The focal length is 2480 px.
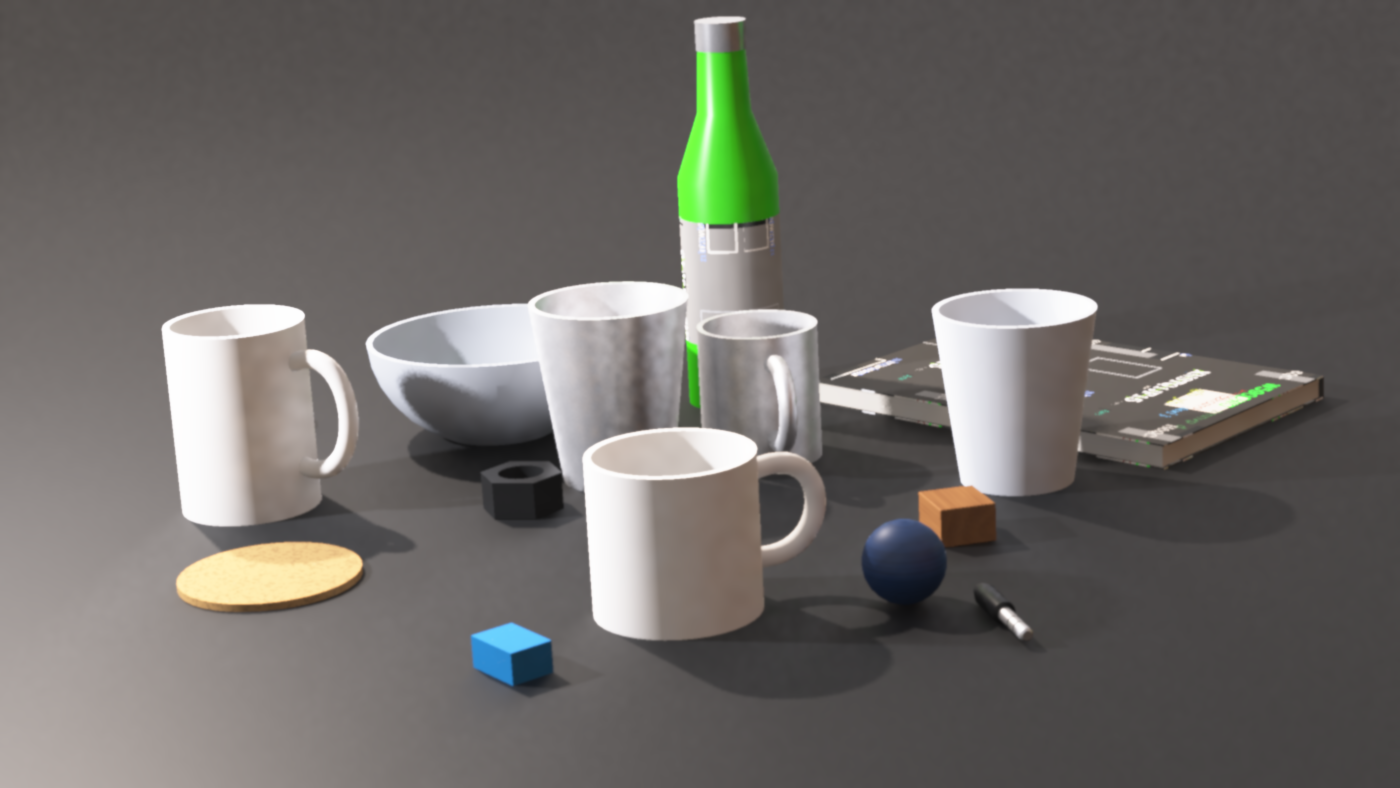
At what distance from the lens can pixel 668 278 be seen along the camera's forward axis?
185.5 cm

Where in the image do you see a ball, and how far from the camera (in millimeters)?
(904, 561), 1136 millimeters

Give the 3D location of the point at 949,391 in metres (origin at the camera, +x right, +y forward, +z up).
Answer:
(0.132, 1.312, 0.001)

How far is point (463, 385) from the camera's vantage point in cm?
139.9

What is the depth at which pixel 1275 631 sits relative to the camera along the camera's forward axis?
110.1 centimetres

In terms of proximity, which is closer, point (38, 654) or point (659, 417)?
point (38, 654)

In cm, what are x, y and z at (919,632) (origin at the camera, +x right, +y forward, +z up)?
(9.9, 112.2, -10.8)

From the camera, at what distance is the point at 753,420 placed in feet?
4.470

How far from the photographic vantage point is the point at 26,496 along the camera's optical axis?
4.590 ft

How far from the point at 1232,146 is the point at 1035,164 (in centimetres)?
18.9

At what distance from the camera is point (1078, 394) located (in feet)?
4.266

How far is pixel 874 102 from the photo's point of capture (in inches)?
103.35

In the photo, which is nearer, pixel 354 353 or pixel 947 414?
pixel 947 414

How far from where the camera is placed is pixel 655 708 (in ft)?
3.452

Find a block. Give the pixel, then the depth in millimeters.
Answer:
(512, 654), 1082 millimeters

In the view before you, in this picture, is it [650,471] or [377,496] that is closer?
[650,471]

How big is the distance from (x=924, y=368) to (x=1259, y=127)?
960mm

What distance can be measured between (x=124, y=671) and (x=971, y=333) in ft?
1.500

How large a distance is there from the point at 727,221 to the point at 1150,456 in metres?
0.290
